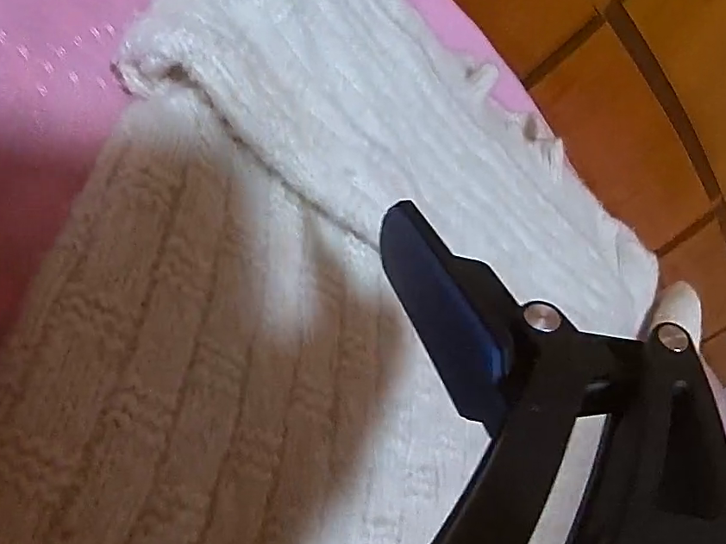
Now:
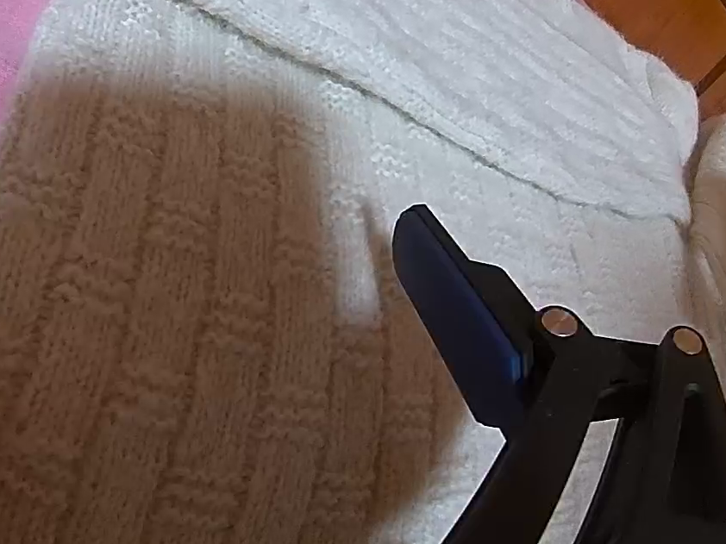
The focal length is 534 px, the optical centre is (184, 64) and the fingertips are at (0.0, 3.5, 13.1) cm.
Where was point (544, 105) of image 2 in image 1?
[526, 277]
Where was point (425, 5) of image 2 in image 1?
[444, 173]
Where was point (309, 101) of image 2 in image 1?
[334, 255]
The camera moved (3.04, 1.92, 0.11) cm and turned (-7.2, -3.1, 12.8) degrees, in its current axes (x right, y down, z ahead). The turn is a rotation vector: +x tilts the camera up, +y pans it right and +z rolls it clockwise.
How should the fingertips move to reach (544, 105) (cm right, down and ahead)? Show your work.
Same point in image 1: (526, 277)
Lens distortion: too large to triangulate
Depth by eye ≈ 19.7 cm
Right of the camera ≈ 16.0 cm
Down from the camera ≈ 1.8 cm
Offset = (right, down, depth) − fingertips = (16.0, 1.8, 19.7) − (0.0, 3.5, 13.1) = (16.0, -1.7, 6.6) cm
If I closed now, would that point be between the fingertips? no
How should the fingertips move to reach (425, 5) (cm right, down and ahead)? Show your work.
Same point in image 1: (444, 173)
Lens distortion: too large to triangulate
Depth by eye ≈ 20.2 cm
Right of the camera ≈ 9.9 cm
Down from the camera ≈ -2.4 cm
Offset = (right, down, depth) − fingertips = (9.9, -2.4, 20.2) − (0.0, 3.5, 13.1) = (9.9, -5.9, 7.1) cm
If I closed now, would that point be between the fingertips? no
